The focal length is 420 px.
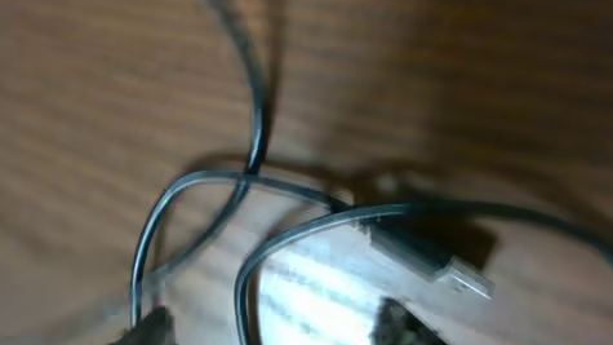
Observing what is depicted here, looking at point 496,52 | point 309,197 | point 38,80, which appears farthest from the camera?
point 38,80

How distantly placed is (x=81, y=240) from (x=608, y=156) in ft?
0.60

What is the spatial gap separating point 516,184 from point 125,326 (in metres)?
0.16

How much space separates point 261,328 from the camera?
151mm

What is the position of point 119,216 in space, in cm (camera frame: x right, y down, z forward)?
(-7.5, 1.8, 16.1)

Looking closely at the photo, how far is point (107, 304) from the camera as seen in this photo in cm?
17.2

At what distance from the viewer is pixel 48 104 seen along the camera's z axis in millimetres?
160

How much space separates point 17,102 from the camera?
0.542ft

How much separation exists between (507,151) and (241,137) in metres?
0.08

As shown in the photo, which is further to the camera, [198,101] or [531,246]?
[198,101]

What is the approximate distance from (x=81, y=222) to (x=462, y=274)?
14.7 cm

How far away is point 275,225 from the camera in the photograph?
0.464 feet

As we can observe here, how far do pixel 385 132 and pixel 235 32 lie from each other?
0.06 meters

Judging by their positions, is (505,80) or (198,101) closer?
(505,80)

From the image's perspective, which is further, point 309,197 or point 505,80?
point 309,197

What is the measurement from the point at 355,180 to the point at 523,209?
4.6 cm

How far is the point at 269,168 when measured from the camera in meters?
0.14

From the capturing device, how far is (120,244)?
0.16 metres

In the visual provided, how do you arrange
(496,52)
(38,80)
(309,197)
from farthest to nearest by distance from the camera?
1. (38,80)
2. (309,197)
3. (496,52)

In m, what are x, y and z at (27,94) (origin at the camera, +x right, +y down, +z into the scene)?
(-0.115, -0.032, 0.163)

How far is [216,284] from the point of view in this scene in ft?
0.50

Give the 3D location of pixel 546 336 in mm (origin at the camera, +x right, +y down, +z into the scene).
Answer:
(68, 47, 124)

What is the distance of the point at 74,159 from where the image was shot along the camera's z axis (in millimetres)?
162
